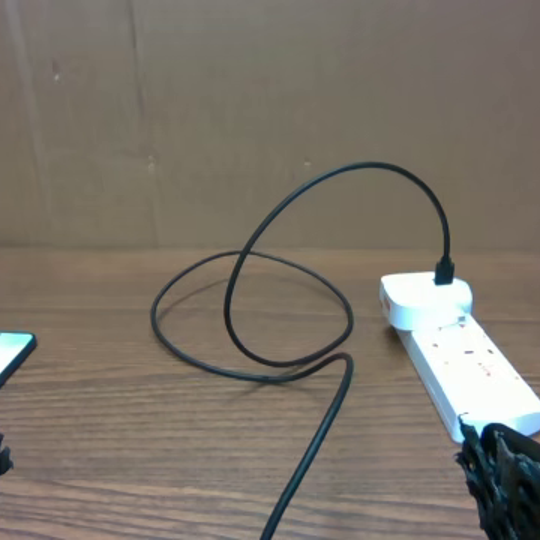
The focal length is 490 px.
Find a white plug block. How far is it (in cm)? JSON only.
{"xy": [479, 390], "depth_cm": 33.6}
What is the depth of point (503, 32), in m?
0.50
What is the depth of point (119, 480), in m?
0.31
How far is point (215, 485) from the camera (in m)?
0.30
